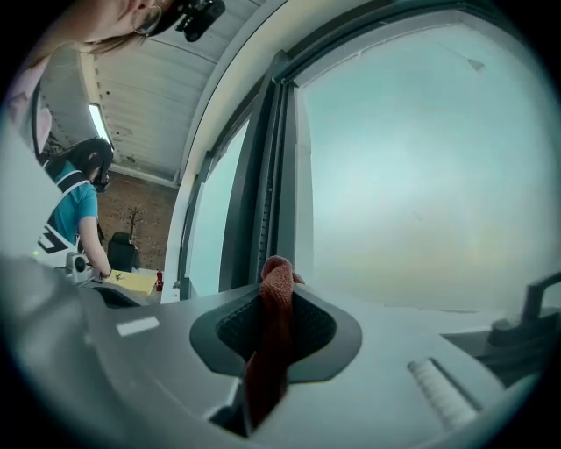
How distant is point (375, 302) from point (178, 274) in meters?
2.897

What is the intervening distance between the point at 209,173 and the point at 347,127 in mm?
1817

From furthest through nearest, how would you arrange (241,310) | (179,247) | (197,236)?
1. (179,247)
2. (197,236)
3. (241,310)

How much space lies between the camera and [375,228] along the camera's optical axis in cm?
17.6

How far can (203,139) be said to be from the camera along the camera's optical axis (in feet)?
5.005

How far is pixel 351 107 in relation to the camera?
23.5 cm

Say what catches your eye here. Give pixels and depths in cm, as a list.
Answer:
- cloth (273, 325): 8.0 cm

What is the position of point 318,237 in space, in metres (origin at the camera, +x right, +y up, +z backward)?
(0.073, -0.034, -0.249)

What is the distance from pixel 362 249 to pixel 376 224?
0.043 metres

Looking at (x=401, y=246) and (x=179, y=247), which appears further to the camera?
(x=179, y=247)

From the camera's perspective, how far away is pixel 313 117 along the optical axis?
326 mm

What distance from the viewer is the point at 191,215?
162.1cm

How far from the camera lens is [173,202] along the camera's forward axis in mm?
2858

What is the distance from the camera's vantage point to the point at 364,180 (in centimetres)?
20.2

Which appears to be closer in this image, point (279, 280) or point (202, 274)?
point (279, 280)

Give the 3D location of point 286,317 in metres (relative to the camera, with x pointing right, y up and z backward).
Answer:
(0.004, -0.067, -0.080)

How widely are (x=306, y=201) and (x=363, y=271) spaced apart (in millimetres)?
179

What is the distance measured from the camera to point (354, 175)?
0.216 m
